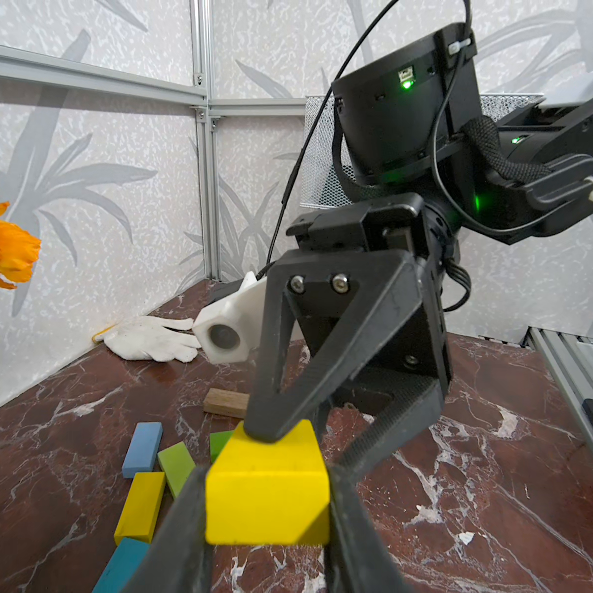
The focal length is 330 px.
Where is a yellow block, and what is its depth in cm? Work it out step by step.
Pixel: (266, 480)
Edge pixels: (206, 482), (328, 482)
Size in the image = 328 − 206 = 122 px
Physical size ≈ 3.0 cm
Distance from the camera = focal length × physical size ÷ size in the image = 330 × 3.0 ÷ 122 = 8.1 cm
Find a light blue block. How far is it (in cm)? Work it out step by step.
Pixel: (144, 445)
Edge pixels: (136, 473), (149, 422)
Size in the image = √((149 − 136)² + (473 − 422)²) = 53 px
Physical size ≈ 5.6 cm
Distance from the camera = focal length × physical size ÷ size in the image = 330 × 5.6 ÷ 53 = 34.9 cm
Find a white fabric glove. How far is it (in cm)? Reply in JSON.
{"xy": [141, 338], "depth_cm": 56.9}
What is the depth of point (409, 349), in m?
0.149
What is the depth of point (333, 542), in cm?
6.9
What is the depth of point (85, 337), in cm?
59.2
